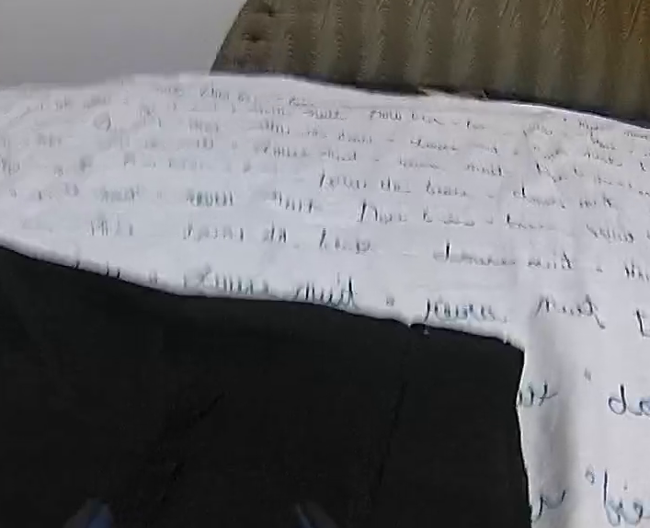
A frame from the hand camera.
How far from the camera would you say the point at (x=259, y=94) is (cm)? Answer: It's roughly 78 cm from the lens.
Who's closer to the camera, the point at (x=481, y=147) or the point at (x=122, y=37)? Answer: The point at (x=481, y=147) is closer to the camera.
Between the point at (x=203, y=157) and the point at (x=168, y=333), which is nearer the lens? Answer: Looks like the point at (x=168, y=333).
